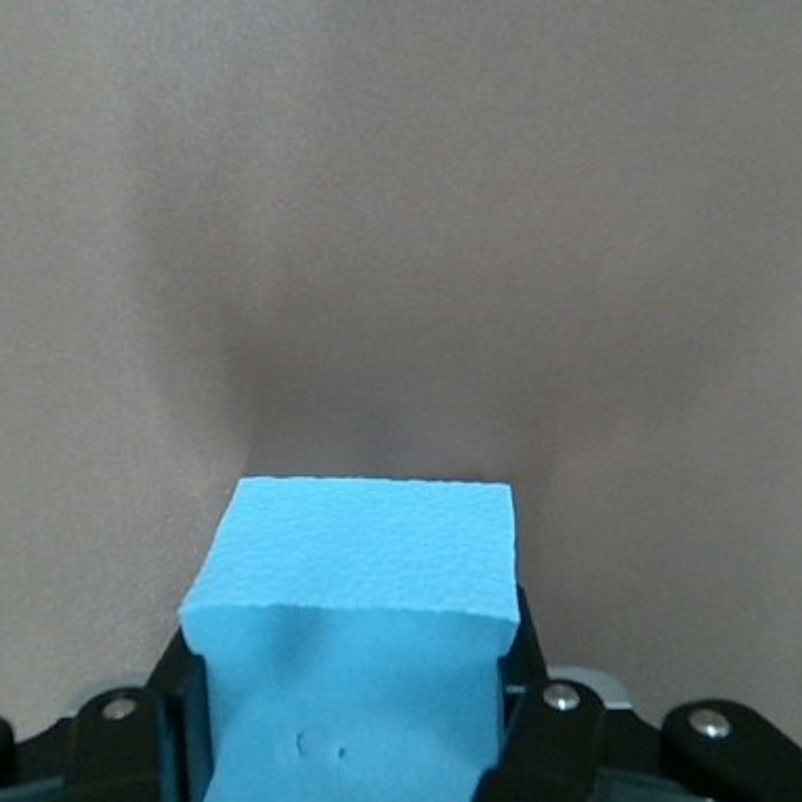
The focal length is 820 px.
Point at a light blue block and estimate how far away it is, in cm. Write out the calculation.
Position in the image: (351, 605)
Endpoints: (200, 655), (502, 655)
Size in pixels = 502 - 200 = 302 px
True size ≈ 4.9 cm
Depth = focal length · true size / size in pixels = 820 · 4.9 / 302 = 13.3 cm
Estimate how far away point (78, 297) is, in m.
0.17
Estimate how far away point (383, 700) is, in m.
0.13
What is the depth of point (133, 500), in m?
0.18
